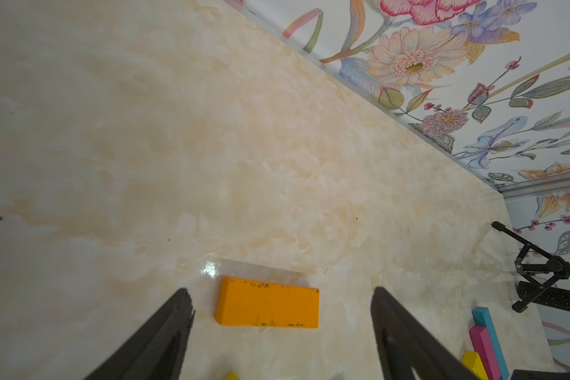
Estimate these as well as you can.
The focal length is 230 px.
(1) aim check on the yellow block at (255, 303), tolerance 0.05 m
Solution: No.
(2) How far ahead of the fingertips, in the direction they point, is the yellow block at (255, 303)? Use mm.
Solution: 46 mm.
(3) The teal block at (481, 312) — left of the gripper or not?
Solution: No.
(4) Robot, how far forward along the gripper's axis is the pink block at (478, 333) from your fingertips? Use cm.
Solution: 13.9 cm.
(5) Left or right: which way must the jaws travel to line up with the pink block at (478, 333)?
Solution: Right.
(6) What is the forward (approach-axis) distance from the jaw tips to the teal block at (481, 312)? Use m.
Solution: 0.167 m.
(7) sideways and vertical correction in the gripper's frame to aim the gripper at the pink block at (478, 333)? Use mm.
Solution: Right: 296 mm / down: 267 mm.
